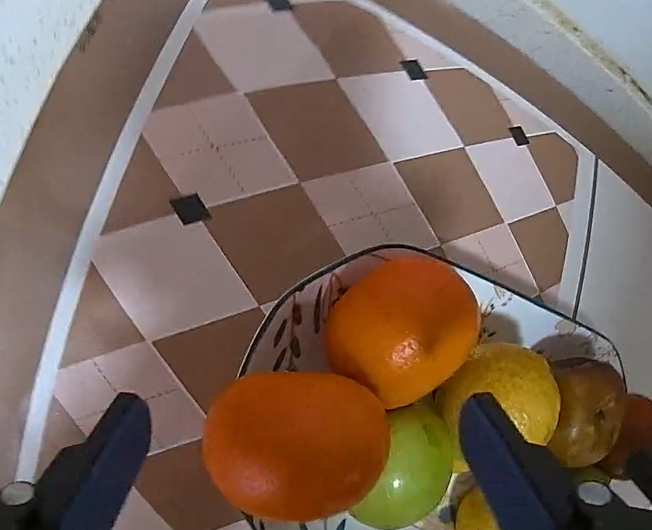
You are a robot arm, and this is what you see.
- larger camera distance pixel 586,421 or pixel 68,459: pixel 586,421
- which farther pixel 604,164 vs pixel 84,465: pixel 604,164
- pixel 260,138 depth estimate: 209 mm
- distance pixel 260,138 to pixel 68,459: 167 mm
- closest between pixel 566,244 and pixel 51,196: pixel 51,196
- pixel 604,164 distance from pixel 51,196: 363 mm
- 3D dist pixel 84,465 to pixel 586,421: 225 mm
